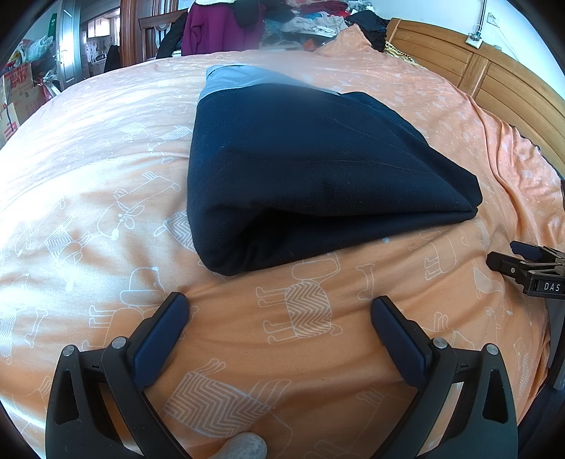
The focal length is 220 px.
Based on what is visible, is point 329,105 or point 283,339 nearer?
point 283,339

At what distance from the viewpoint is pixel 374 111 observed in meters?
0.194

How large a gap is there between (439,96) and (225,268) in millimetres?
782

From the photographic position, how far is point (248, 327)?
93 millimetres

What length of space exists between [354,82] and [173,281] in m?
0.599

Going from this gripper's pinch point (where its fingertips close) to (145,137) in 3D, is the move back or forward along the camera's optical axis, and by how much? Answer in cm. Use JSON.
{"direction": "forward", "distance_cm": 5.0}

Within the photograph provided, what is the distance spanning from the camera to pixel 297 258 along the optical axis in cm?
11.3

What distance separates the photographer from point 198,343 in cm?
8.6

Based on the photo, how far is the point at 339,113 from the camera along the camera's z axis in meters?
0.158

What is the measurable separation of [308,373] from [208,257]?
0.231 ft

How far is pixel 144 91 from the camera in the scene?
10.28 inches

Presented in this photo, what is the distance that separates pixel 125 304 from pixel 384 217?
0.157 metres

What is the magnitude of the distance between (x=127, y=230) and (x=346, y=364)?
0.142 m

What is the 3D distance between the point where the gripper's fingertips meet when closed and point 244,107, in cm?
13.6

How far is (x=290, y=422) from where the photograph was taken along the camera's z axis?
6.7 centimetres

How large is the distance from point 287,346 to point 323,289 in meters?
0.034

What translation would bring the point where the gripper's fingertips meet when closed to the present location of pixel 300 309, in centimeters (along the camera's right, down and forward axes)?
(1.0, 0.0, -3.1)

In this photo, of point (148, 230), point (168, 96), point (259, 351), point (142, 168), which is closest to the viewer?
point (259, 351)

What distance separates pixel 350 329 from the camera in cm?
9.6

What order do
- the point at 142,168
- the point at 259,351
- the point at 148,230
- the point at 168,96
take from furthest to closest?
the point at 168,96
the point at 142,168
the point at 148,230
the point at 259,351

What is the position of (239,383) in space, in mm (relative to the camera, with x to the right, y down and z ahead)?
(-17, 61, 75)

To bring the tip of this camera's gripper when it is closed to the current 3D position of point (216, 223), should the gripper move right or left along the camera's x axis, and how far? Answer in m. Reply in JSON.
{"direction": "left", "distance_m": 0.028}

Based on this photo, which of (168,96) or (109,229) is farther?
(168,96)

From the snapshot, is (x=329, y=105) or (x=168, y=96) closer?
(x=329, y=105)

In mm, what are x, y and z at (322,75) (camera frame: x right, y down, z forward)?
(108, -410, 430)

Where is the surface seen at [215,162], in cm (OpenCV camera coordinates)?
(-3.4, -4.0, 10.9)

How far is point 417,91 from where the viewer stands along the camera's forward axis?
0.456 metres
